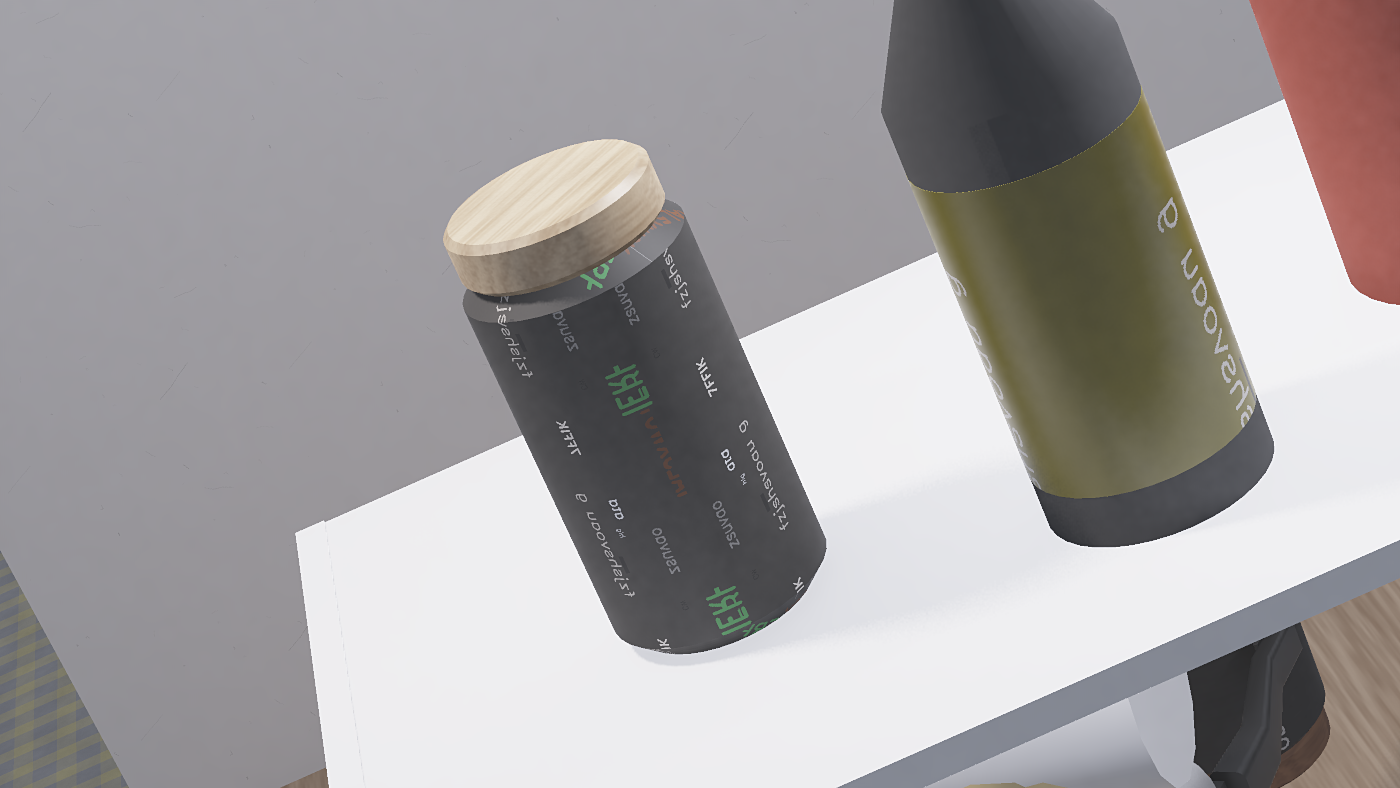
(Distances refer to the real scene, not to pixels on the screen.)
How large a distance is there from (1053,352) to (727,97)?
51.16 inches

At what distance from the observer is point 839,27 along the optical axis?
2.19m

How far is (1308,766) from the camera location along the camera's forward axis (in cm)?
161.8

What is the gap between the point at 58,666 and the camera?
15.035ft

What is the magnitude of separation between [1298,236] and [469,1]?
1.16 meters

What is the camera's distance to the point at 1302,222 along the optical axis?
1.05 meters

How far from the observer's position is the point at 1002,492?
98.0cm

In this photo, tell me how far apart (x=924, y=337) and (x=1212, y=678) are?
54.0 cm

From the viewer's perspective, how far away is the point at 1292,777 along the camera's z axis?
1615mm

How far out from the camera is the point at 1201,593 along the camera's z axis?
894mm

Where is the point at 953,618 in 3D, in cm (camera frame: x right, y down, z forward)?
(6.3, 5.6, 93.0)

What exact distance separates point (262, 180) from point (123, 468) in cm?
19.7

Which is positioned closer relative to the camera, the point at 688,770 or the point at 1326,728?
the point at 688,770

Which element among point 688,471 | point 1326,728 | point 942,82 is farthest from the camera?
point 1326,728

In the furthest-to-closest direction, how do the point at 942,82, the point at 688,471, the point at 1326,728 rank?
the point at 1326,728
the point at 688,471
the point at 942,82

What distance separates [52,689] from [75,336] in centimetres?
241.7

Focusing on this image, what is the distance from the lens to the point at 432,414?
88.01 inches

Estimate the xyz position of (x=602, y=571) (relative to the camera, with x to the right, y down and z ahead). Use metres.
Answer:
(-0.025, 0.046, 0.961)

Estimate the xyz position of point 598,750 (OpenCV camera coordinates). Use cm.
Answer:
(-2.6, 9.0, 94.2)

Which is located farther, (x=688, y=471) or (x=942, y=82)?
(x=688, y=471)

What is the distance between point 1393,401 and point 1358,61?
87 millimetres

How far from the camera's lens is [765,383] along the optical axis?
1100 mm
